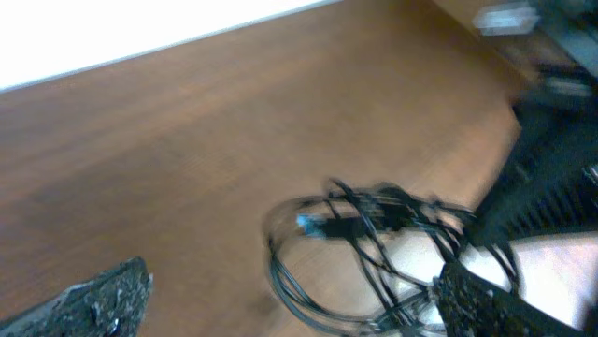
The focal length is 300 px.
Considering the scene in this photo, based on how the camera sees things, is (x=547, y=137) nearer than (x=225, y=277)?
Yes

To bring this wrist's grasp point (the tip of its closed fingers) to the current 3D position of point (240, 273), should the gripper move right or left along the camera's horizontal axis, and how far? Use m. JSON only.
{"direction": "left", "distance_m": 0.066}

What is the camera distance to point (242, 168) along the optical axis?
1.345 feet

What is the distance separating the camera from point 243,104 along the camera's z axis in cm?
46.5

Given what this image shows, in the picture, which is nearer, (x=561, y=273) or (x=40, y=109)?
(x=40, y=109)

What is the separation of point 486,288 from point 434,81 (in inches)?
25.94

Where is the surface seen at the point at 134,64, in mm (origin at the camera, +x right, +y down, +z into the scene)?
(-244, -154, 443)

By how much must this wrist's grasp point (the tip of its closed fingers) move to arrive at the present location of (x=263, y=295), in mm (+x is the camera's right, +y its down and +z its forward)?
(-39, 107, 244)

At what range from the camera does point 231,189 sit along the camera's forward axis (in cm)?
39.0

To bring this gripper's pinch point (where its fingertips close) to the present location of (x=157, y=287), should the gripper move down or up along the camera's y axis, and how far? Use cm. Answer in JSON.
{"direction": "down", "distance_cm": 8.9}

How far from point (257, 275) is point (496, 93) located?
688 mm

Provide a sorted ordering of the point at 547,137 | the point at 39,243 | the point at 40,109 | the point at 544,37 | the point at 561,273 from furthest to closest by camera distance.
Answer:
1. the point at 561,273
2. the point at 40,109
3. the point at 39,243
4. the point at 547,137
5. the point at 544,37

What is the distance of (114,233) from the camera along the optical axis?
32.5 centimetres

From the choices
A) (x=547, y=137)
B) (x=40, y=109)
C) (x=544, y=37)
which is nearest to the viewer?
(x=544, y=37)

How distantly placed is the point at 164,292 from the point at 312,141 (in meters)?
0.280

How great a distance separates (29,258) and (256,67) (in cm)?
38.9

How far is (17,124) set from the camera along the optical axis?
1.154 feet

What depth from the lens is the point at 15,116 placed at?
13.99 inches

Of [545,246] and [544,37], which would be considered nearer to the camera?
[544,37]

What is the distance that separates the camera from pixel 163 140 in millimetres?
397

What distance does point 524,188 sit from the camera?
0.498ft

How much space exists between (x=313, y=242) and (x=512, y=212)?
0.851 ft

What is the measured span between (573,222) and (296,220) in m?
0.284

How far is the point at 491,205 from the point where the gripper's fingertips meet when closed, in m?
0.126

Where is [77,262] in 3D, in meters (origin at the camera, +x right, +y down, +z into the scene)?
(-0.224, 0.094, 0.302)

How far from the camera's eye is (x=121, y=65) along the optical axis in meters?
0.436

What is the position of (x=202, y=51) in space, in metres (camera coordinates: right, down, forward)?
(-0.160, -0.193, 0.496)
